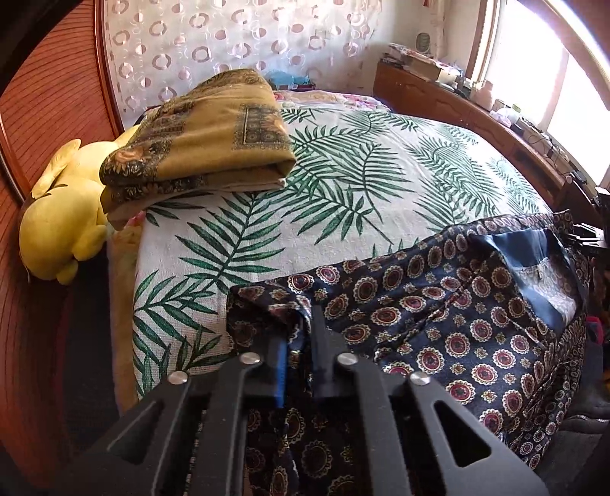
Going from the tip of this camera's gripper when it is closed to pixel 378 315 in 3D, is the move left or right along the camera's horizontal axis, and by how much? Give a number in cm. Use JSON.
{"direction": "right", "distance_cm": 4.3}

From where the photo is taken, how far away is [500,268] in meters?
0.124

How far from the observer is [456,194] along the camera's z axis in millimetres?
214

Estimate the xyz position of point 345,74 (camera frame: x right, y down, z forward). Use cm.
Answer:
(42.0, -162.3, 160.6)

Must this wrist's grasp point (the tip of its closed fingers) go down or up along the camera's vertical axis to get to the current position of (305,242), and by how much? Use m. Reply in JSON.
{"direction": "up", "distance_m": 0.045}

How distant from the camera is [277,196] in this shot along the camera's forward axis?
186mm

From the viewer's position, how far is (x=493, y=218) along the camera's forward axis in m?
0.167

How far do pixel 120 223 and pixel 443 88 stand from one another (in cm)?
195.8

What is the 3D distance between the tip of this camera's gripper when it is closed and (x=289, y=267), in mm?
33

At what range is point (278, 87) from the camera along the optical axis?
1.488 metres

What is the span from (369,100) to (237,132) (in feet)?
4.875

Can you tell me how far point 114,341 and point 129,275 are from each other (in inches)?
5.22

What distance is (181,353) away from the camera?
111 mm

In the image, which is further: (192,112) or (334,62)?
(334,62)

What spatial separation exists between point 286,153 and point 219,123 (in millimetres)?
81

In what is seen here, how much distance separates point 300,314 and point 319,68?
2171 millimetres

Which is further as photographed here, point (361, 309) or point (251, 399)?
point (361, 309)

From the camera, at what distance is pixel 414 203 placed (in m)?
0.196

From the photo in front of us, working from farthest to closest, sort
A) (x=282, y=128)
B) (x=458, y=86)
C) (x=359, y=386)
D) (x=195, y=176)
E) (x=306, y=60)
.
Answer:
(x=306, y=60) → (x=458, y=86) → (x=282, y=128) → (x=195, y=176) → (x=359, y=386)

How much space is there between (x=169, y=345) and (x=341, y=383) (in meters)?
0.099

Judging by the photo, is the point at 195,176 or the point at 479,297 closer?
the point at 479,297

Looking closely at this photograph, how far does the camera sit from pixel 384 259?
0.142 m

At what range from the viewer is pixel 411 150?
260 mm

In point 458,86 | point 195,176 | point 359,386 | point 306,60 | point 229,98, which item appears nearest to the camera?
point 359,386

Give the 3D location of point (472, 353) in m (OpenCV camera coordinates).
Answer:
(0.098, 0.055, 0.098)

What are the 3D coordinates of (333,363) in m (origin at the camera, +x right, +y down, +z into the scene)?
(0.012, 0.036, 0.074)

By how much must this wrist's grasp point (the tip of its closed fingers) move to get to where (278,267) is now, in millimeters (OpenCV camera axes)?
(-13, -28, 17)
